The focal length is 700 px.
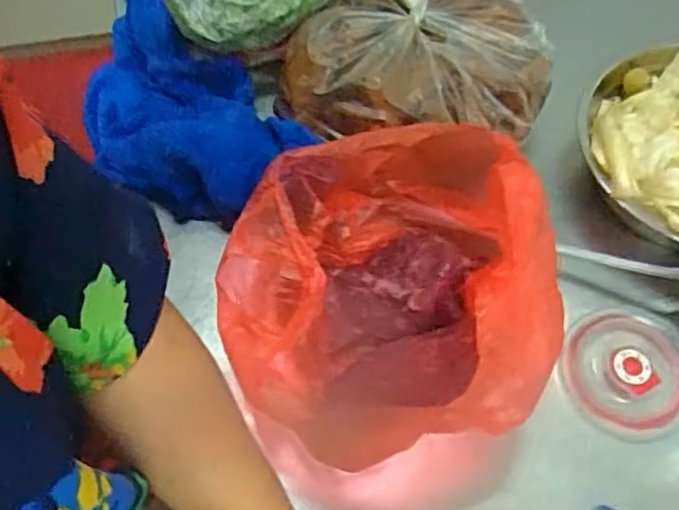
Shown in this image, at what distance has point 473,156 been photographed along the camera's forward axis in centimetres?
53.1

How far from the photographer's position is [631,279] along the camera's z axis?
1.920 ft

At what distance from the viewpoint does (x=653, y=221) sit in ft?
1.786

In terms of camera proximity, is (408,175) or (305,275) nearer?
(305,275)

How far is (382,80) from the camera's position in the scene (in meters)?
0.560

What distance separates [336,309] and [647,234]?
269 mm

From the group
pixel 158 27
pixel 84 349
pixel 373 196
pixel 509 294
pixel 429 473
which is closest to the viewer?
pixel 84 349

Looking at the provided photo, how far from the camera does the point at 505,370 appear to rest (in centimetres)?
40.6

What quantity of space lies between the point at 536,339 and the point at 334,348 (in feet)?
0.570

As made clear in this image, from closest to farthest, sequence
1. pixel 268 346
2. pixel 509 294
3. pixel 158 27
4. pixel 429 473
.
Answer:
pixel 509 294, pixel 268 346, pixel 429 473, pixel 158 27

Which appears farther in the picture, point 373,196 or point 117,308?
point 373,196

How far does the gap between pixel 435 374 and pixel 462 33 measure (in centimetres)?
29.5

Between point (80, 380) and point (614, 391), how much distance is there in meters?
0.392

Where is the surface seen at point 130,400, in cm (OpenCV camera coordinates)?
(-10.3, 7.1, 34.0)

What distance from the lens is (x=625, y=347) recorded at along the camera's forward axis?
0.544 m

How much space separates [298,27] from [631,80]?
29.6 centimetres

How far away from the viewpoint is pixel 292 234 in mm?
511

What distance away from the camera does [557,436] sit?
0.527m

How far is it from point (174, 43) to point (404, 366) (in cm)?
38.1

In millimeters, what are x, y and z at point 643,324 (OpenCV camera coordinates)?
(239, 55, 558)

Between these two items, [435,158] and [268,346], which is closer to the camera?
[268,346]

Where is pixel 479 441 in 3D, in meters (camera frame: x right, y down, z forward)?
(0.106, 0.141, 0.533)

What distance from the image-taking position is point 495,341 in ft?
1.308
